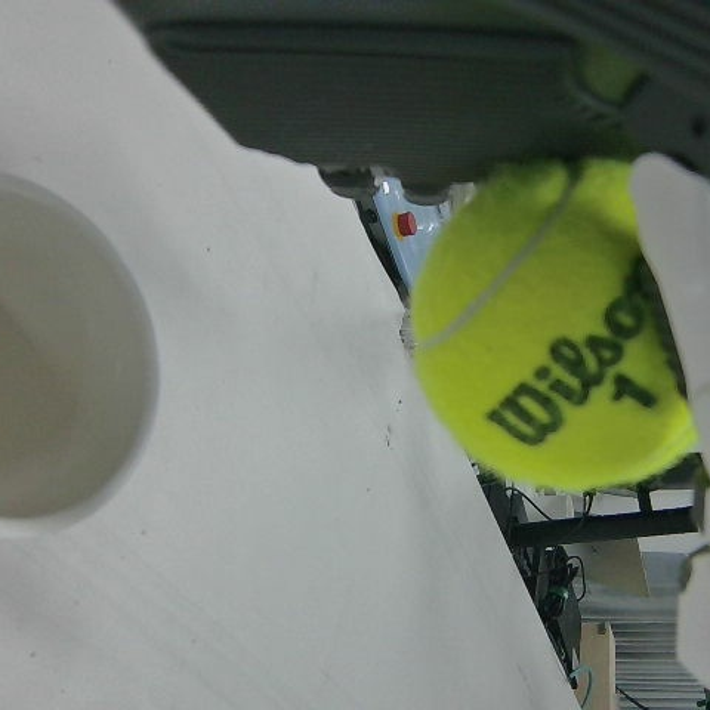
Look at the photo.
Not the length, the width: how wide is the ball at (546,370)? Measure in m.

around 0.037 m

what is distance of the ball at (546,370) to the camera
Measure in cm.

around 10.1 cm

